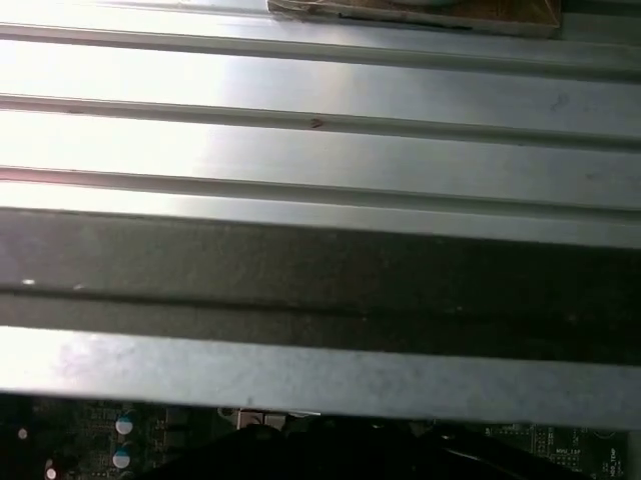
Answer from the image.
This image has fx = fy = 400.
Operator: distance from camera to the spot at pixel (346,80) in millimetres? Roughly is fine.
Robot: 219
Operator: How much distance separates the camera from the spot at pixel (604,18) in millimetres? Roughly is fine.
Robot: 222
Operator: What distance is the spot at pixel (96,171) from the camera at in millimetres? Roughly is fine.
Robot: 212
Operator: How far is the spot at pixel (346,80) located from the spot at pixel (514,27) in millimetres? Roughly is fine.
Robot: 97
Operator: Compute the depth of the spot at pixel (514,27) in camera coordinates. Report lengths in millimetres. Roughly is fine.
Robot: 216
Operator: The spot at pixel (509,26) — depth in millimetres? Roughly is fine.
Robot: 215
